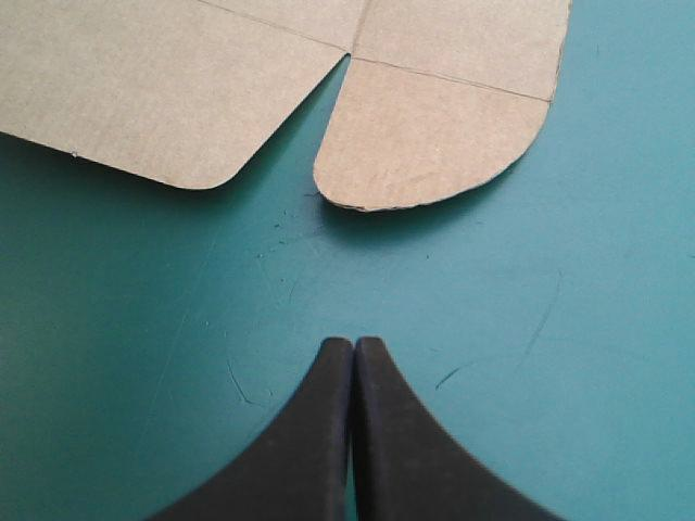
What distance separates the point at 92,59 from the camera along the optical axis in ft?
0.87

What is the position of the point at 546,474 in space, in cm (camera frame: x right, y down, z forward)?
(7.7, 9.3, 20.9)

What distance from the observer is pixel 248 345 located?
0.23 metres

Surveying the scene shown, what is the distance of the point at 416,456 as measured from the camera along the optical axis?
74 millimetres

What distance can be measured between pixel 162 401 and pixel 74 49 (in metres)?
0.18

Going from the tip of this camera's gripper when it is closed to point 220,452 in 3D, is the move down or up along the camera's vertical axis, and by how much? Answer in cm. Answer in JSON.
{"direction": "down", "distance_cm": 5.4}

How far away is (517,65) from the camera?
27.0 cm

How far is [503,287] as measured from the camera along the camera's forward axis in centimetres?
23.4

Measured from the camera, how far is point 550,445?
0.21 m

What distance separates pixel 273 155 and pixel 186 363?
10.2cm

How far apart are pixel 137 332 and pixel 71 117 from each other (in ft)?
0.34

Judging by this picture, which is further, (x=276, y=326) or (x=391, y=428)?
(x=276, y=326)

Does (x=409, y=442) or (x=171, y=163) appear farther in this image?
(x=171, y=163)

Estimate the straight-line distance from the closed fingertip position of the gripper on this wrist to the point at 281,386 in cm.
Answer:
10.8

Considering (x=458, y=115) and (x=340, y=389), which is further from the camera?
(x=458, y=115)

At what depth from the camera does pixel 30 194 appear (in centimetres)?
25.3

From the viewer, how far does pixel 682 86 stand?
267 mm

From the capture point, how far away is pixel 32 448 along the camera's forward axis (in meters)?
0.21

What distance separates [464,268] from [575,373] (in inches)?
2.41

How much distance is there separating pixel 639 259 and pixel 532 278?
0.157ft

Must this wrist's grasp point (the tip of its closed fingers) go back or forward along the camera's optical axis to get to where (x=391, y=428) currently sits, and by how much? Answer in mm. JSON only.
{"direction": "back", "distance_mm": 41}

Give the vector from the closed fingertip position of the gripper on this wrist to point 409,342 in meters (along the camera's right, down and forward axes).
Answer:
(0.026, 0.013, 0.105)

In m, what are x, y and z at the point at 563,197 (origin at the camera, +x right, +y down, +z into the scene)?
(0.100, -0.018, 0.248)

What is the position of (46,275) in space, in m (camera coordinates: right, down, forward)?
(-0.133, 0.018, 0.239)

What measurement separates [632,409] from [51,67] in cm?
30.2
